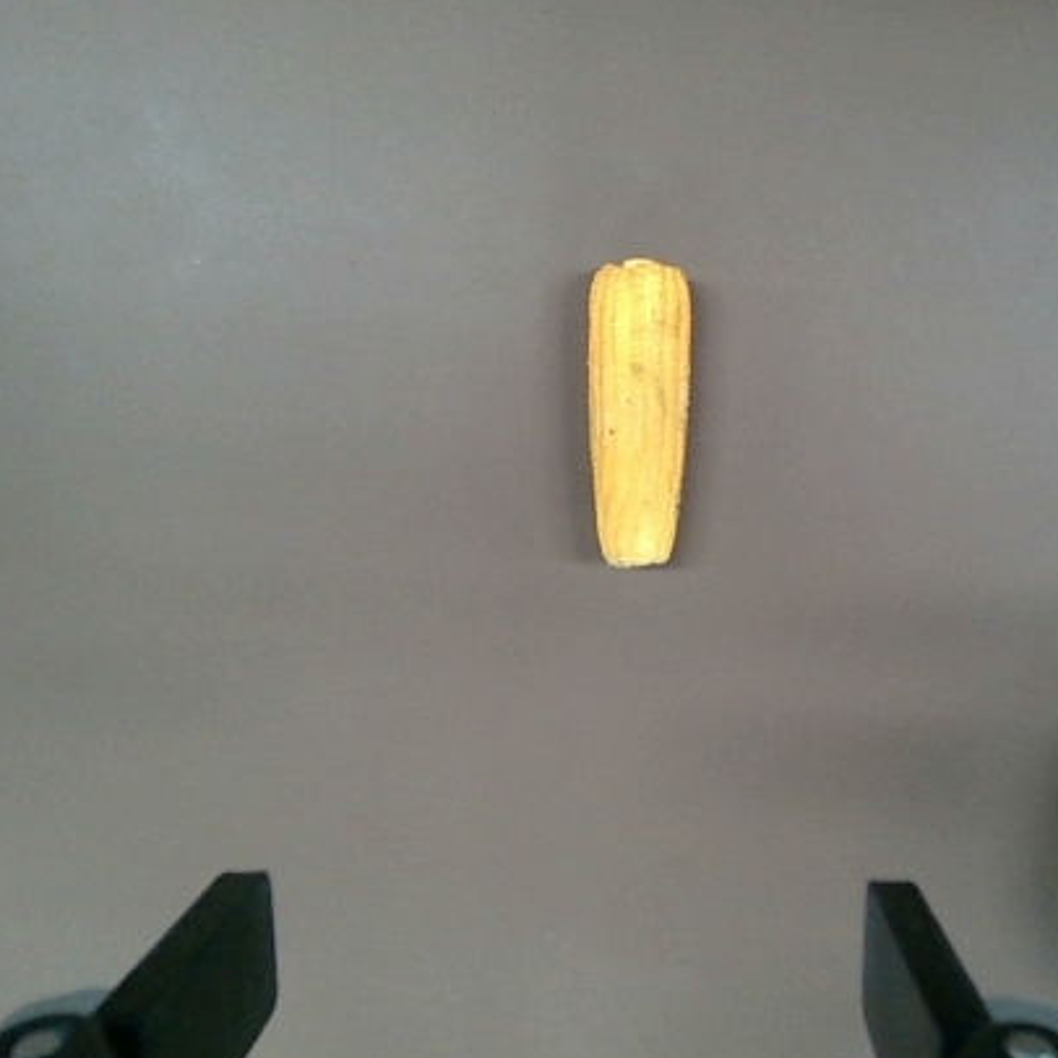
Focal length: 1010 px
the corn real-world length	0.154 meters
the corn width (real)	0.050 meters
